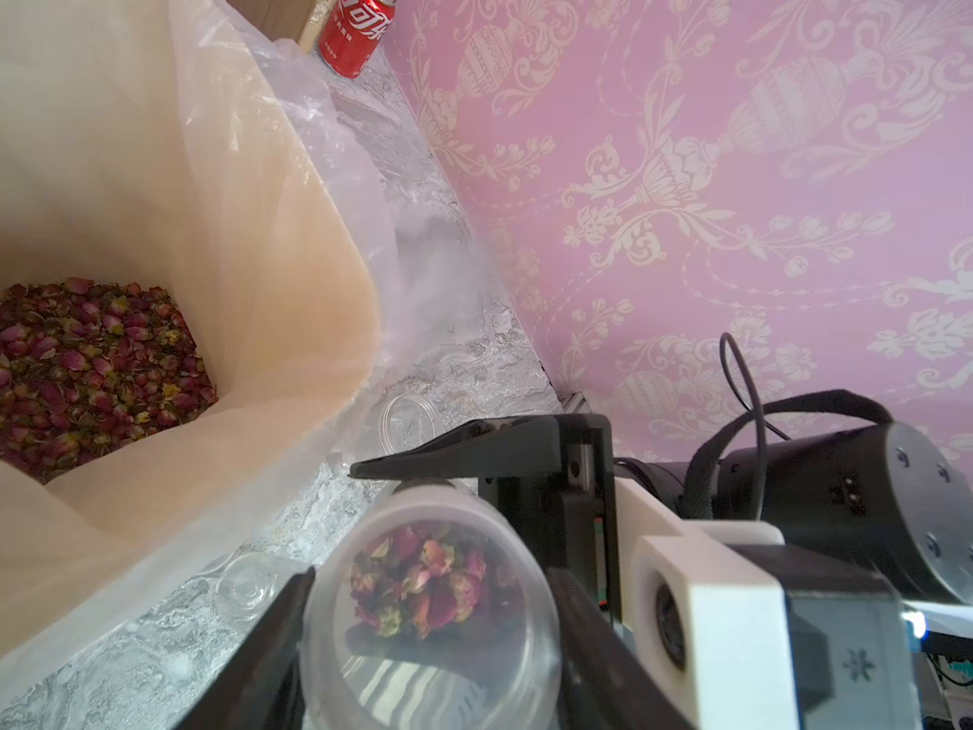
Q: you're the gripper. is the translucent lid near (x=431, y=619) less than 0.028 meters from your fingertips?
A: yep
